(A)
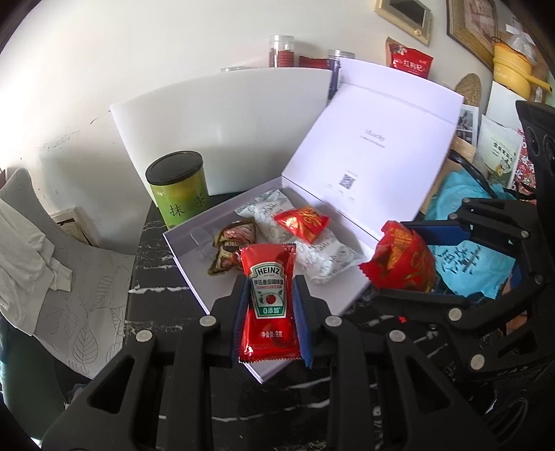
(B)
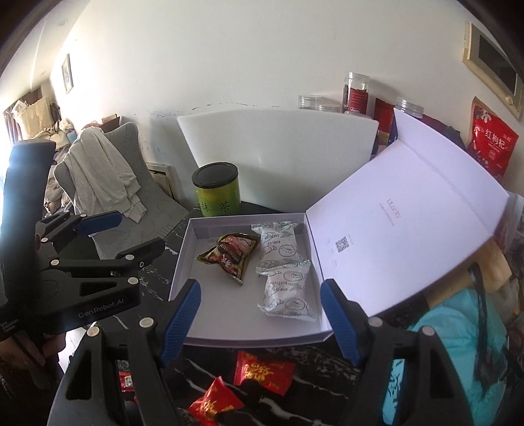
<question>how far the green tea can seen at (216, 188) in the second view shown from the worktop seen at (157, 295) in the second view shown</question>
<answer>Straight line: 221 millimetres.</answer>
